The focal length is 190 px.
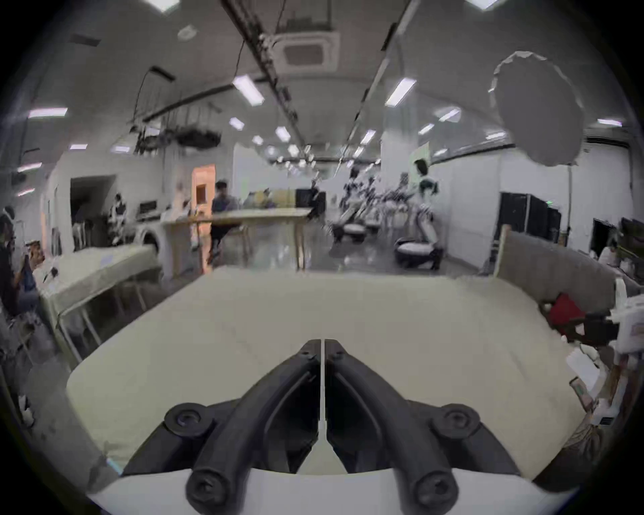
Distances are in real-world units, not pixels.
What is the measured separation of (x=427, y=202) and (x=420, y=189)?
19.8cm

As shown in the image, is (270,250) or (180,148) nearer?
(270,250)

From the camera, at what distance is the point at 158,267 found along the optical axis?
136.2 cm

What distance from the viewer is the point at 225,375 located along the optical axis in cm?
39.5

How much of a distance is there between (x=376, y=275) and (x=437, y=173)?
3.308 m

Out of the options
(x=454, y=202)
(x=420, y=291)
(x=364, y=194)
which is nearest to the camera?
(x=420, y=291)

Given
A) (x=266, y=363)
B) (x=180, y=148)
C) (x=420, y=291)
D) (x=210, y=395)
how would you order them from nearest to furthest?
(x=210, y=395) → (x=266, y=363) → (x=420, y=291) → (x=180, y=148)

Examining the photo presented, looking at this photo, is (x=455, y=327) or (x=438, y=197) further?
(x=438, y=197)

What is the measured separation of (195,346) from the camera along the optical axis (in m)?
0.477

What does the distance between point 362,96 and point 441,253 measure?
6143mm

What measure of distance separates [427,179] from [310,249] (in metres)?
2.347

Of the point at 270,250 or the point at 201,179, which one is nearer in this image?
the point at 270,250

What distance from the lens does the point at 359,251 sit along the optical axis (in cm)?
335.1

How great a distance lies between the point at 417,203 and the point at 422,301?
1.844 m

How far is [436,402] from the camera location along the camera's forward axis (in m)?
0.310

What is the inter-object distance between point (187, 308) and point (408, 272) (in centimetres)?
244.5

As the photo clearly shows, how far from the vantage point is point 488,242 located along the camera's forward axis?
82.43 inches

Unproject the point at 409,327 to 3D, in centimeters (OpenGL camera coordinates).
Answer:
(31.3, -25.0, -61.3)

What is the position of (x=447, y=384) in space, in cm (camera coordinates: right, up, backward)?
(32.6, -32.9, -35.3)

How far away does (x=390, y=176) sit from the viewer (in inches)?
207.40

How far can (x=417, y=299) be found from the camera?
0.804 m

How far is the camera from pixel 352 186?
140.71 inches

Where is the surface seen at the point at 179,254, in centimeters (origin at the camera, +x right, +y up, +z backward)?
(-186.1, 5.3, -205.2)
